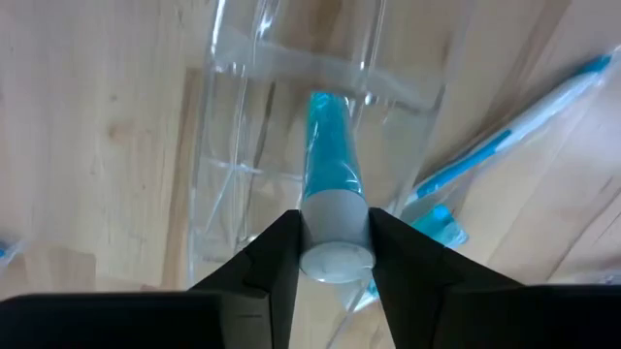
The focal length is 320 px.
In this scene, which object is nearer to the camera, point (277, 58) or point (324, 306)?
point (277, 58)

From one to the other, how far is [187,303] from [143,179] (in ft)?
0.565

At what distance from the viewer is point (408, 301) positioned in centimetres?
7.5

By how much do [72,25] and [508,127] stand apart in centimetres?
22.8

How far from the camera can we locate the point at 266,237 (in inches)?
3.23

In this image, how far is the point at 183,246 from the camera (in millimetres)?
206

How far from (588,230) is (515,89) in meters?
0.124

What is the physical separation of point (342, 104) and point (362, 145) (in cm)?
3.4

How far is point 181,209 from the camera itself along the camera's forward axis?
0.194m

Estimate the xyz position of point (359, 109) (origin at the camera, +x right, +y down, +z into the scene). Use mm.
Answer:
(28, -34, 172)

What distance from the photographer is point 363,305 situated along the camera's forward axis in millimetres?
234

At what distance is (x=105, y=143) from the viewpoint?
0.174m

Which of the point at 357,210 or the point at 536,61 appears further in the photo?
the point at 536,61

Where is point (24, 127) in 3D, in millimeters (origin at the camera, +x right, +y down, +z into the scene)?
(-152, -24, 168)

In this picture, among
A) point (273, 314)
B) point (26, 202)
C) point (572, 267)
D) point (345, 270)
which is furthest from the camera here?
point (572, 267)

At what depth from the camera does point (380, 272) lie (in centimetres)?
9.2

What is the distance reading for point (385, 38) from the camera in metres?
0.157

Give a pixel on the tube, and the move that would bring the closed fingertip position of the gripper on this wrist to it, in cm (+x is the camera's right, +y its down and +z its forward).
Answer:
(332, 184), offset (-0.3, -1.4, -0.5)
